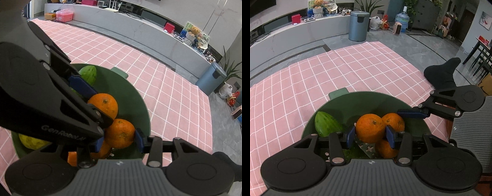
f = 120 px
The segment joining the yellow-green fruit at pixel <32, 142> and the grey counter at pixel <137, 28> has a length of 1637 mm.
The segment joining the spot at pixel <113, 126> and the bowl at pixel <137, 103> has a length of 61 mm.
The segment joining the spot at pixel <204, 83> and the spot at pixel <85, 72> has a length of 1410 mm.
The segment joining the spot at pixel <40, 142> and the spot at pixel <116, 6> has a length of 1952 mm.
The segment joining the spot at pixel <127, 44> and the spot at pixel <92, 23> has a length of 736 mm.
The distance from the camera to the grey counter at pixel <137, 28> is 1364 mm.
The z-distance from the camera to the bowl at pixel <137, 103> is 181 mm.
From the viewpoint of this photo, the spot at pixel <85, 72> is 176 mm away.
